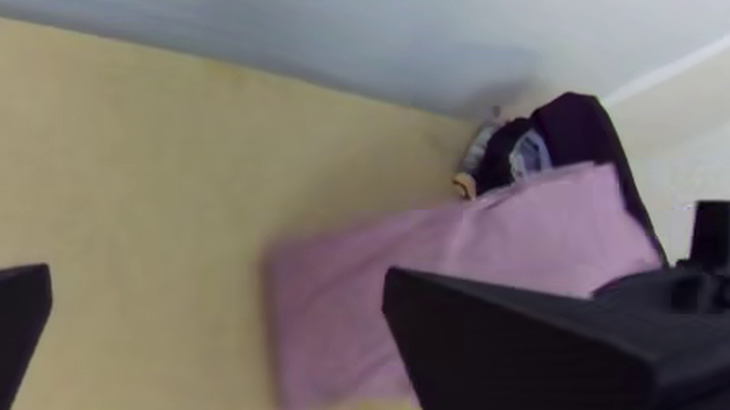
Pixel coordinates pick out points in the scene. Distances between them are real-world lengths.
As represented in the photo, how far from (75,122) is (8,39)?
87mm

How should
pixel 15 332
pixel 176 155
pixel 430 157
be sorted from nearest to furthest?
1. pixel 15 332
2. pixel 176 155
3. pixel 430 157

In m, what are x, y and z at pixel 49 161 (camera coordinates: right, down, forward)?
(-0.225, -0.028, 0.358)

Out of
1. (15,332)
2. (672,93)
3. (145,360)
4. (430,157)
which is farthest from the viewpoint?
(672,93)

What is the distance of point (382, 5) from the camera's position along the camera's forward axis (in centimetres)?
61.9

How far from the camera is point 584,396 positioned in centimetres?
6.3

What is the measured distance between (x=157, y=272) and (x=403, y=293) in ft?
1.101

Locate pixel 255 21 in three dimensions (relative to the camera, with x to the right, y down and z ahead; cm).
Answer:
(-11.7, -20.2, 58.8)

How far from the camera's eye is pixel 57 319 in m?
0.335

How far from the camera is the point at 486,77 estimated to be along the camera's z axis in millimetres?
871

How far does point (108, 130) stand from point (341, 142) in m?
0.255

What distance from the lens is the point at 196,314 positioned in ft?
1.360

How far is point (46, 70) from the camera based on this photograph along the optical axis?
371 millimetres

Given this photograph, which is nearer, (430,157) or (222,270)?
(222,270)

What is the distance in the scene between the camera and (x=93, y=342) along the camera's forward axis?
0.350 meters

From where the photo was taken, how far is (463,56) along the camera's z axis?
2.580 feet

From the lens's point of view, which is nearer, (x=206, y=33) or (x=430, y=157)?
(x=206, y=33)

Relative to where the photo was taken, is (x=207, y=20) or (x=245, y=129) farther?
(x=207, y=20)

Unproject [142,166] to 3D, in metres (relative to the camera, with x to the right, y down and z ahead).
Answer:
(-0.173, -0.029, 0.414)

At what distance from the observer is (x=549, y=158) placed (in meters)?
0.680

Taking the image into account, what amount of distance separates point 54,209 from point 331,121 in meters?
0.311

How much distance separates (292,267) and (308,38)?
0.301 meters

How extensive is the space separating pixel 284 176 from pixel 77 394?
0.891 feet
